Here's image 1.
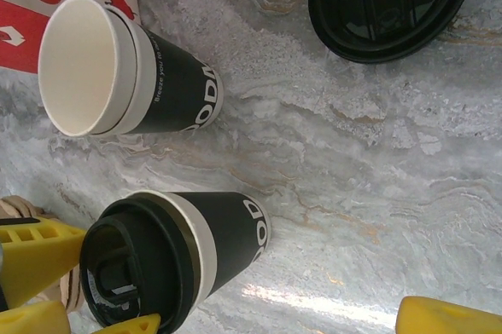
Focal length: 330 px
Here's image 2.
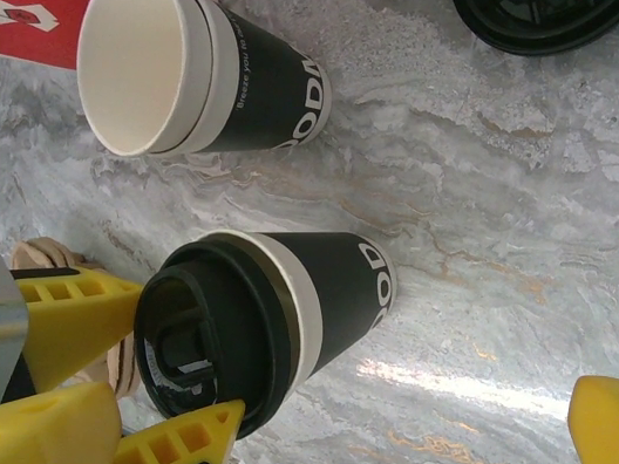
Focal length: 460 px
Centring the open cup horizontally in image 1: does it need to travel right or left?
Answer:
Right.
